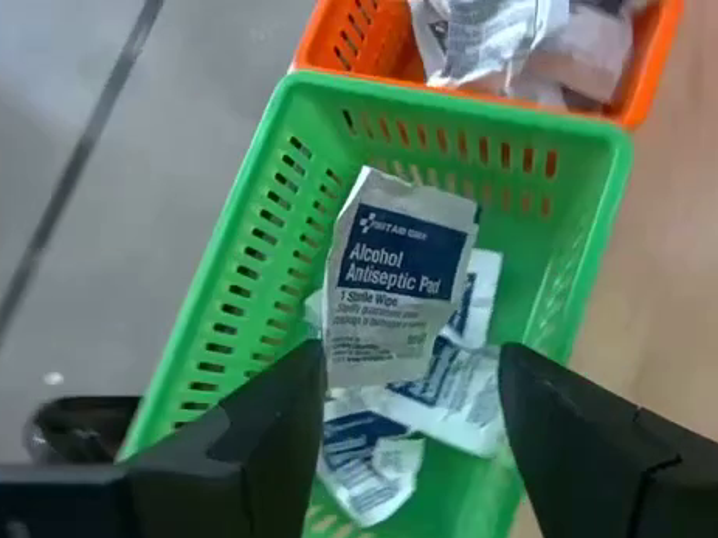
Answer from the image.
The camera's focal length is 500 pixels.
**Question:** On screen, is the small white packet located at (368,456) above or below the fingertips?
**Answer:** In the camera image, the small white packet located at (368,456) is below the fingertips.

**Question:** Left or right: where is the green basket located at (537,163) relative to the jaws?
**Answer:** It's right for the green basket located at (537,163).

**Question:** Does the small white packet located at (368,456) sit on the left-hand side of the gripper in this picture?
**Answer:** Yes.

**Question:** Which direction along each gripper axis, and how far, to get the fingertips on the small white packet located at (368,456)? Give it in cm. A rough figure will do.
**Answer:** Move 1 centimeter left, 6 centimeters down and 4 centimeters forward.

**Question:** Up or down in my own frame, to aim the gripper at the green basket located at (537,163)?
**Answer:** To aim directly at the green basket located at (537,163), the end effector must shift, in its own frame, up.

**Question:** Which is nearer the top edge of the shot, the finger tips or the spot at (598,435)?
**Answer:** The finger tips are nearer the top of the shot than the spot at (598,435).

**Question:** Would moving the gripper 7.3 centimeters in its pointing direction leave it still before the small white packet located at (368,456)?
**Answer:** No.

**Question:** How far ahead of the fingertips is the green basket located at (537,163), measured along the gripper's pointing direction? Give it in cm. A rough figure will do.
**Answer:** Close to 6 centimeters.

